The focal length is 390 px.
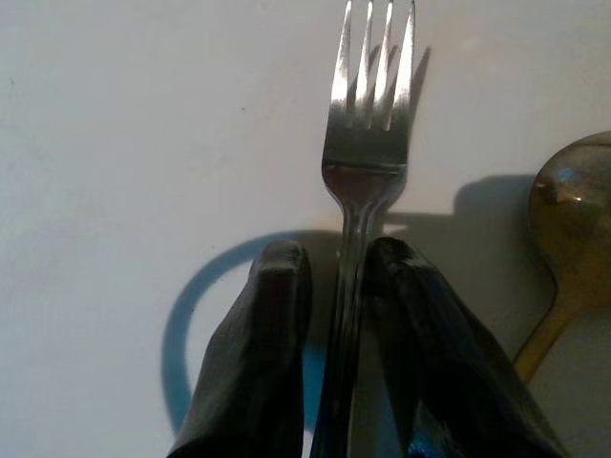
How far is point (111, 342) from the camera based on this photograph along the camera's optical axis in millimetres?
99

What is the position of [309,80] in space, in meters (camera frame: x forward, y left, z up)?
(0.124, -0.002, 0.047)

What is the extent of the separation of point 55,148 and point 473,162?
13.1cm

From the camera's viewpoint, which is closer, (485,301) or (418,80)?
(485,301)

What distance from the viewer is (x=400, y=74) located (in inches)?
4.79

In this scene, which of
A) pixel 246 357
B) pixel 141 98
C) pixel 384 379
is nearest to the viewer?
pixel 246 357

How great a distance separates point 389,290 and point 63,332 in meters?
0.084

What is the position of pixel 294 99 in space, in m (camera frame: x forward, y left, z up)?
(0.122, 0.003, 0.040)

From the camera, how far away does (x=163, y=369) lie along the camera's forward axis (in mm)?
96

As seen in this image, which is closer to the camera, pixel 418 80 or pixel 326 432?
pixel 326 432

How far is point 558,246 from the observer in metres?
0.097

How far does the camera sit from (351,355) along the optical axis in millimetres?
91

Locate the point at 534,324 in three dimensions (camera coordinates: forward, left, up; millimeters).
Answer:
(91, -55, -24)

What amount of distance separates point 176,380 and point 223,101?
8.5 cm

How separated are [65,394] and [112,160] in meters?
0.068

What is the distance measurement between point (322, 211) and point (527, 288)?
0.056 m

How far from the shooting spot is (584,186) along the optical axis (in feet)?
0.335

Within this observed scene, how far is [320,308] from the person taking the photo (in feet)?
0.347

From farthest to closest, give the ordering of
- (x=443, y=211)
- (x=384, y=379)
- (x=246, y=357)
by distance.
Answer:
(x=443, y=211), (x=384, y=379), (x=246, y=357)

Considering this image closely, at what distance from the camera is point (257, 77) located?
5.07 inches

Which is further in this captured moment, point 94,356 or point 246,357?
point 94,356

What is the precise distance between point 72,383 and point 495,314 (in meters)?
0.106

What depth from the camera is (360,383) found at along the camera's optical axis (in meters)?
0.096
